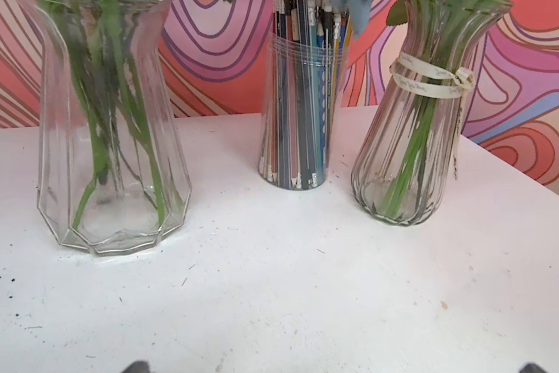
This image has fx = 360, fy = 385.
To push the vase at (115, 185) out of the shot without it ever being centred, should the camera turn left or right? Right.
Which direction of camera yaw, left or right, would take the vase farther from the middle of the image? Right.
